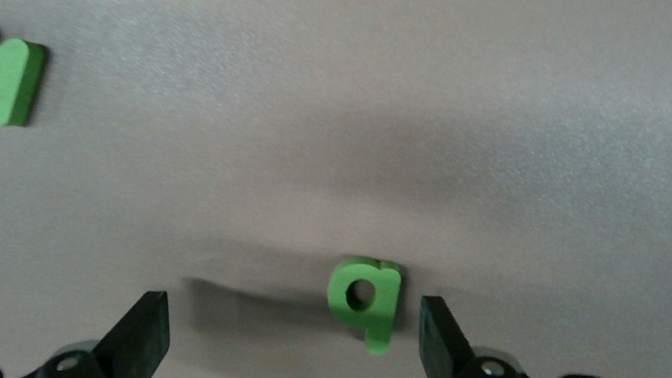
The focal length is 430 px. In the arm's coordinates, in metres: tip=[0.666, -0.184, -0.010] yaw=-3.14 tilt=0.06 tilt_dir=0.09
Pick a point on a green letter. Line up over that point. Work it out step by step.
Green letter: pixel (374, 315)
Where the gripper would land: (294, 315)
Gap right in the picture ≈ 0.030 m
Gap up in the picture ≈ 0.007 m
Picture right, in the arm's axes = (cos(yaw), sin(yaw)) = (cos(-3.14), sin(-3.14)) = (-1.000, -0.002)
Picture up, in the arm's axes = (-sin(yaw), cos(yaw)) = (0.002, -1.000)
Move = gap right × picture right + gap up × picture up = 0.030 × (-1.000, -0.002) + 0.007 × (0.002, -1.000) = (-0.030, -0.007) m
New position = tip + move = (0.666, -0.184) + (-0.030, -0.007) = (0.636, -0.191) m
Length of the move = √((-0.030)² + (-0.007)²) = 0.031 m
Lined up to begin with (within 0.02 m)? 0.031 ≥ 0.02, so no
